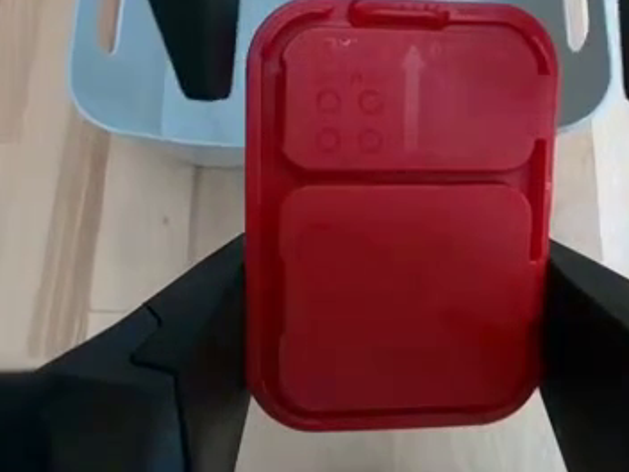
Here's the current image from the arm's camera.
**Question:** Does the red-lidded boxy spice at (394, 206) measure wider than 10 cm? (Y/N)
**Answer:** N

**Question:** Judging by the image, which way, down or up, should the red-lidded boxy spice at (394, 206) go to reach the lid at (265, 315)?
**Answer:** down

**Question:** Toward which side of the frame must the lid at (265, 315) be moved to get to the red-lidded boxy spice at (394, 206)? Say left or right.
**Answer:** right

